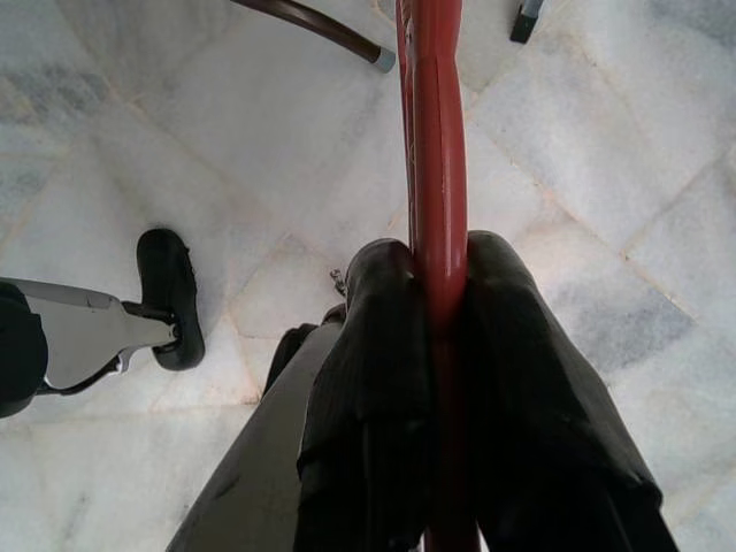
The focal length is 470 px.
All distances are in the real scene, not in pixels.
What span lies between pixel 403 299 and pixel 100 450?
0.76 m

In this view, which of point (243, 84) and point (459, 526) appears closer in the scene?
point (459, 526)

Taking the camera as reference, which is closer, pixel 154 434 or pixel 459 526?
pixel 459 526

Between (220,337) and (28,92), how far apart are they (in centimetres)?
40.5

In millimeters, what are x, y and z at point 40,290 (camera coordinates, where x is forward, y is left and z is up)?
(358, 253, -17)

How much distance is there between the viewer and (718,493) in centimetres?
64.0

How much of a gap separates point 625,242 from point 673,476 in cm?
33.5

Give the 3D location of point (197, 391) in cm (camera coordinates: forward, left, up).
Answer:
(64.9, 23.9, -17.1)

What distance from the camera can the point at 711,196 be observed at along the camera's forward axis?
0.59 metres

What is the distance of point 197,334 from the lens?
0.63m

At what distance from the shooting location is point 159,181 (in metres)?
0.62

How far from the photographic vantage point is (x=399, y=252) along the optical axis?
0.08 m

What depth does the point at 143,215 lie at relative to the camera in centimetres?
62.3

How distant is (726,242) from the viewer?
0.59 metres

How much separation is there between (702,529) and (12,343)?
844 millimetres

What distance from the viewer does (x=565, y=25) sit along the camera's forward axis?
56.7 centimetres

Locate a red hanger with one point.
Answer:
(431, 116)
